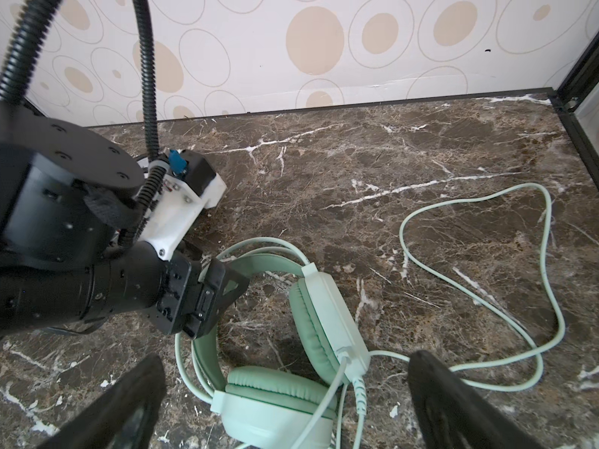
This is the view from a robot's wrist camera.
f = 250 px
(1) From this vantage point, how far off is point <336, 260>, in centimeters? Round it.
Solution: roughly 34 cm
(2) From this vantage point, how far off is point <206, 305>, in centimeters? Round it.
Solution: roughly 22 cm
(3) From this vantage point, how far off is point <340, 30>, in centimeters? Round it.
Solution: roughly 43 cm
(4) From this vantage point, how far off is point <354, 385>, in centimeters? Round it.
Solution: roughly 20 cm
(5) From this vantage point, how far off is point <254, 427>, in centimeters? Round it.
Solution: roughly 20 cm
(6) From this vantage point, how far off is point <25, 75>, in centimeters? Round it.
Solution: roughly 12 cm
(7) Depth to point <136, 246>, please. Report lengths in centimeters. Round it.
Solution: roughly 20 cm
